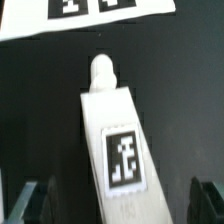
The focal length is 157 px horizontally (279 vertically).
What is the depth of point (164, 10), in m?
0.206
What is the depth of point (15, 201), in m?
0.123
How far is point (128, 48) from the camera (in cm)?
18.2
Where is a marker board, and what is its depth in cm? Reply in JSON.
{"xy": [90, 15], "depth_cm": 19.6}
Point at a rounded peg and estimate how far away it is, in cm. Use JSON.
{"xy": [102, 68], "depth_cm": 13.8}
